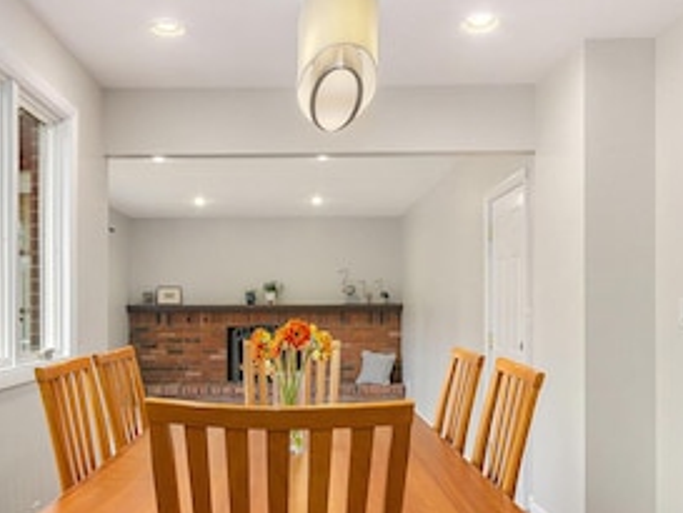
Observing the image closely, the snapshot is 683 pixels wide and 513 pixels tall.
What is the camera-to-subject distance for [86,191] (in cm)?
367

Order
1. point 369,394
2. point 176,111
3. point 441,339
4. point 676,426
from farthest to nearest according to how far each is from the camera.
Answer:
point 369,394 > point 441,339 > point 176,111 > point 676,426

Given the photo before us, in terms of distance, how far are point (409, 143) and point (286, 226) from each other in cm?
519

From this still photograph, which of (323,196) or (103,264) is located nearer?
(103,264)

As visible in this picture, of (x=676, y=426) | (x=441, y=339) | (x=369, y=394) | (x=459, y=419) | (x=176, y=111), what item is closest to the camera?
(x=459, y=419)

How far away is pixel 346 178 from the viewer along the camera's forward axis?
21.7 feet

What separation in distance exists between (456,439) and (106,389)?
113 cm

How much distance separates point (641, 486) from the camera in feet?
11.2

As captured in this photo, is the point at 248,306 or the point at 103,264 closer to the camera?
the point at 103,264

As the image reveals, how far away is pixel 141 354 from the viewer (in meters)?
8.68

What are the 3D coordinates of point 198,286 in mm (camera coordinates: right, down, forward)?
(-1783, 381, 8959)

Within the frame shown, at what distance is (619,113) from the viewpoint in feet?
11.4

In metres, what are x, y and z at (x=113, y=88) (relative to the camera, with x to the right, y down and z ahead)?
(-1.25, -0.90, 3.95)

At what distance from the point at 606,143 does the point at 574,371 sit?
1.05 m

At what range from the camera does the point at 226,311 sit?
8.76 metres

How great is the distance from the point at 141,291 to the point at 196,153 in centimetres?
524

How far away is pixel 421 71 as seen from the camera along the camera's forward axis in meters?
3.81

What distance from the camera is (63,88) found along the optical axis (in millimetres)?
3301

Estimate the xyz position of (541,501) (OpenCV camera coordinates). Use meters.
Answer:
(1.05, 1.31, 3.99)

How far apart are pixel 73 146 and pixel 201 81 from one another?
2.58ft

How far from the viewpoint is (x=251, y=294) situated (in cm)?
894

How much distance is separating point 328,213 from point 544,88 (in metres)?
5.10

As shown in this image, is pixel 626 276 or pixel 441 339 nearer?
pixel 626 276
